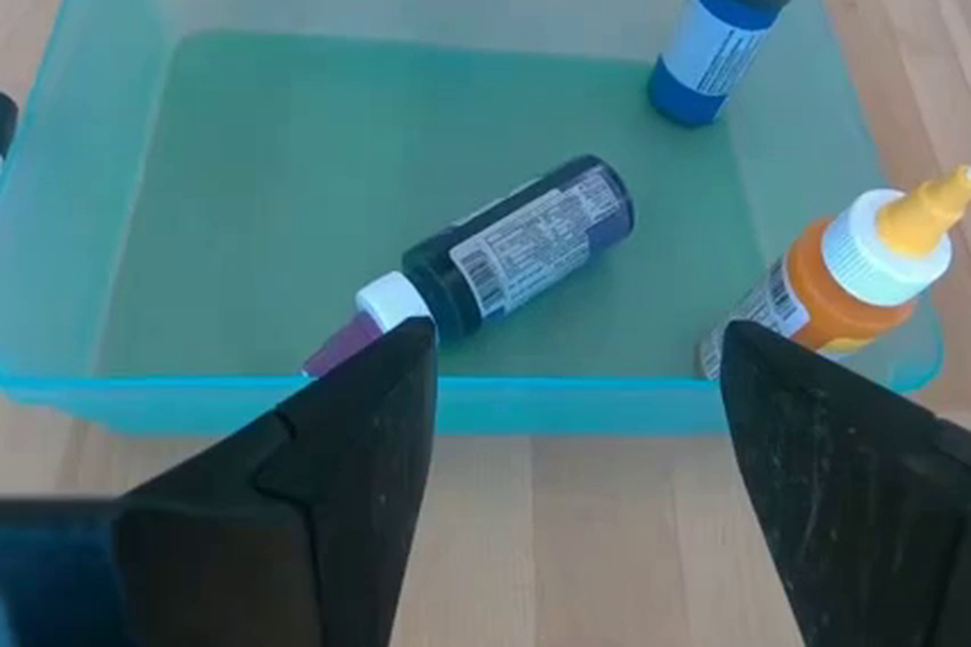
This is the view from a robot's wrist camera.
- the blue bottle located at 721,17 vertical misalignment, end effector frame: Up 38 millimetres.
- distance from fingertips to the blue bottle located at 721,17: 202 millimetres.
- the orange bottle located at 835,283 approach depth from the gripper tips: 86 millimetres.
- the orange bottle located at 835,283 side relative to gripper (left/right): Right.
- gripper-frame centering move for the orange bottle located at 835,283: Right 76 millimetres; down 24 millimetres.
